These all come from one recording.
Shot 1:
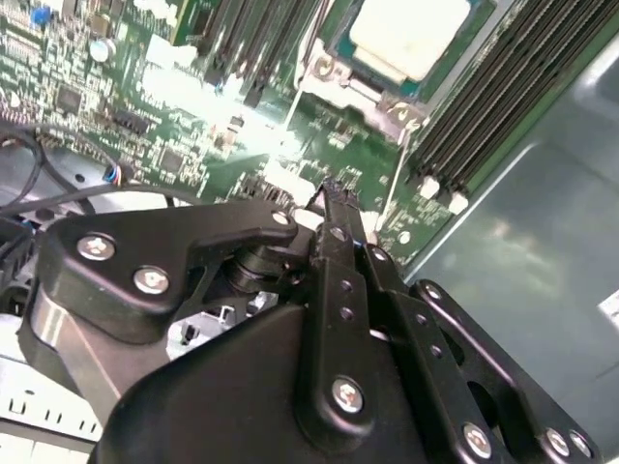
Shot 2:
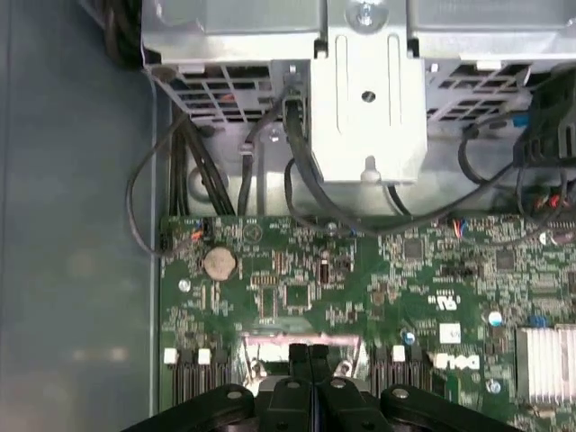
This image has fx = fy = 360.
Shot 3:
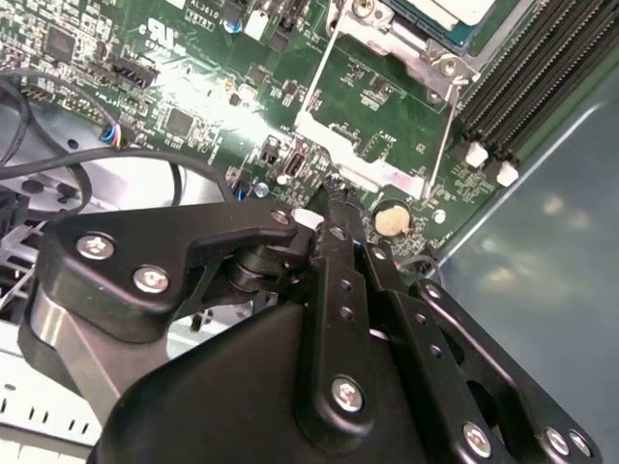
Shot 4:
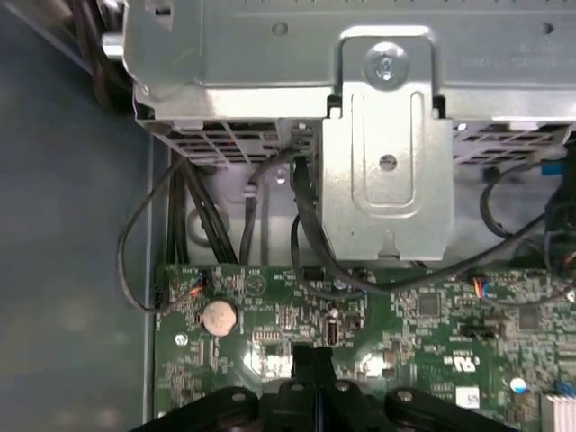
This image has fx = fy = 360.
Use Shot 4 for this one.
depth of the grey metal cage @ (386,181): 13.1 cm
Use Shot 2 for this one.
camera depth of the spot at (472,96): 19.5 cm
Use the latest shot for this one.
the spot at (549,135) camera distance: 15.4 cm
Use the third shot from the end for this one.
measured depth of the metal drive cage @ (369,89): 14.9 cm
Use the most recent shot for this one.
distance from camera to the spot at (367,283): 17.7 cm
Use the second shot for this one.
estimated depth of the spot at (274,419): 8.8 cm
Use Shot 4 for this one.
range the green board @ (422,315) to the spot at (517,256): 7.0 cm
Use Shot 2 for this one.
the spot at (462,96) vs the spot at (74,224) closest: the spot at (74,224)
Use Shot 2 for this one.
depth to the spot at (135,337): 20.1 cm
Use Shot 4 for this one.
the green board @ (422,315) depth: 20.9 cm
